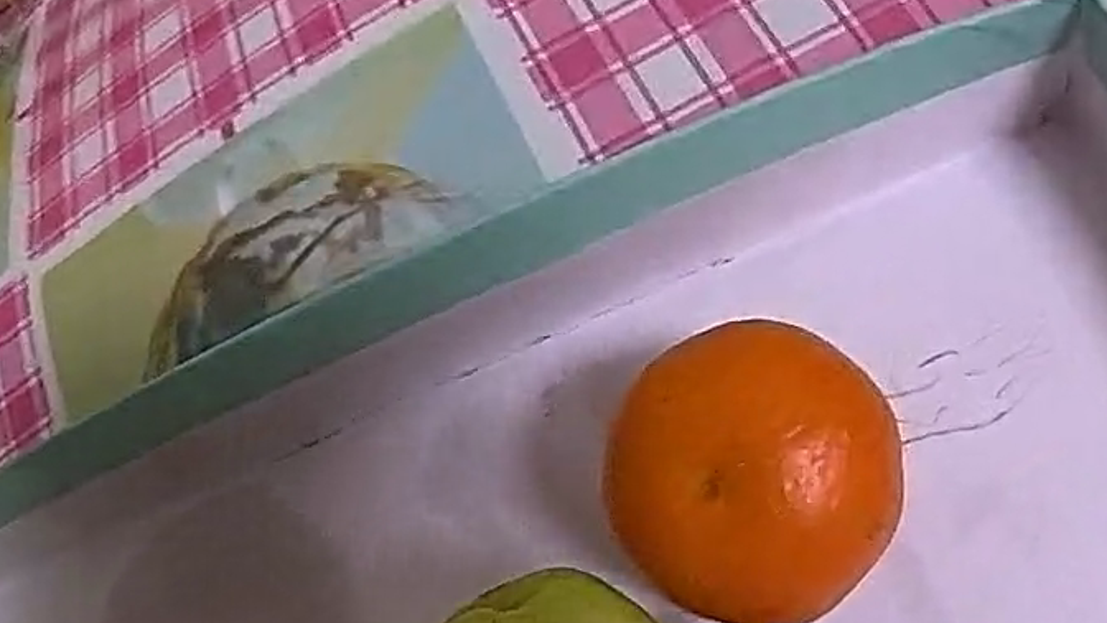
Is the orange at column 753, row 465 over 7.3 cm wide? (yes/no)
no

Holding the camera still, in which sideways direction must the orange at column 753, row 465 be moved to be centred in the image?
left

